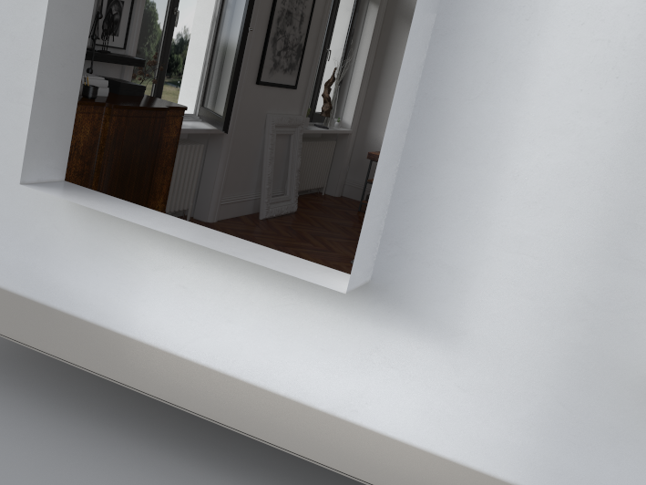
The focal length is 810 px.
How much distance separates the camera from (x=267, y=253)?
3.56m

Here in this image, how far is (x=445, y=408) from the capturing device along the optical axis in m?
3.44

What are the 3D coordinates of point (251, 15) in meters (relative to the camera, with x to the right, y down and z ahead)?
(-0.58, -1.87, 6.65)

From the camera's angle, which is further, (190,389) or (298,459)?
(298,459)

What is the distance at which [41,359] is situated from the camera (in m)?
5.04

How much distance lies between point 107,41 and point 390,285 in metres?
3.11

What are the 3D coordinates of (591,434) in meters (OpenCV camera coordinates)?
(1.09, 0.78, 3.22)

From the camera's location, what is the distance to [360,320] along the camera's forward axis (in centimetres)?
354

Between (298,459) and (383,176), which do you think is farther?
(298,459)

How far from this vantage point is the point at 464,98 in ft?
10.6

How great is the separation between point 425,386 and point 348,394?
363 millimetres

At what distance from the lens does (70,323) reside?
414cm

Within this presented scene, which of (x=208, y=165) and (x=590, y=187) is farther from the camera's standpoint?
(x=208, y=165)

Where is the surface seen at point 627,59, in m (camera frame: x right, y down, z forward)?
(1.15, -0.69, 2.98)

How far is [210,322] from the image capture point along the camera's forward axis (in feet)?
12.6

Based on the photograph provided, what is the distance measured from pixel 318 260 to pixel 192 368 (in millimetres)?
3403

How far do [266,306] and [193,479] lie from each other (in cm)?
104

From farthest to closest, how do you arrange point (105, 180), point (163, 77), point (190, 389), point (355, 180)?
1. point (355, 180)
2. point (163, 77)
3. point (105, 180)
4. point (190, 389)

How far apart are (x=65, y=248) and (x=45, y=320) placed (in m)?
0.40

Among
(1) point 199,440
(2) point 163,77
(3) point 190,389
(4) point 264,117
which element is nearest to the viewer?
(3) point 190,389

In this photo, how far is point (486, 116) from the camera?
3216mm

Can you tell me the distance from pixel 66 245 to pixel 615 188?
2.61 m

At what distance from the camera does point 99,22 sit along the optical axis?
5428mm
